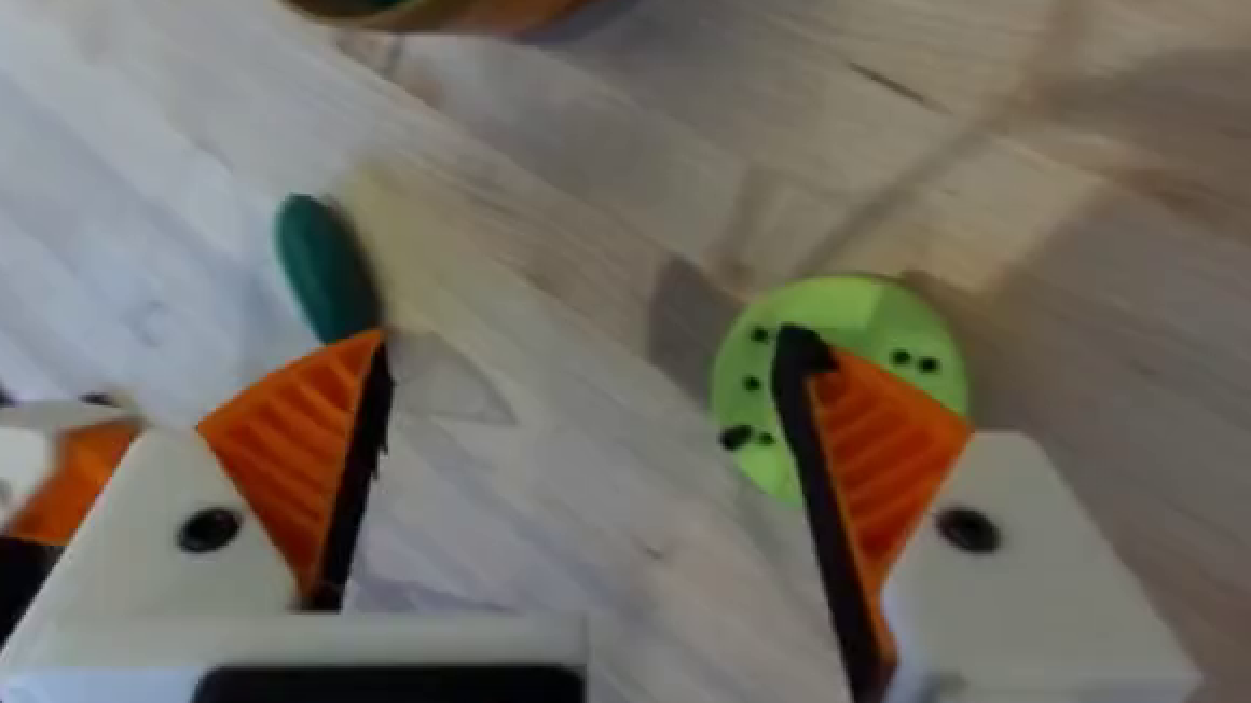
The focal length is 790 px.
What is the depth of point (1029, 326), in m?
0.263
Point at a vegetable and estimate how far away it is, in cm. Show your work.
Location: (322, 266)
Edges: (287, 280), (361, 249)
Size in pixels = √((361 − 287)² + (280 − 249)²) = 80 px
Physical size ≈ 3.8 cm
Depth = focal length × physical size / size in pixels = 790 × 3.8 / 80 = 37.5 cm
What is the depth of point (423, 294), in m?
0.386
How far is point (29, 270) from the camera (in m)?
0.561
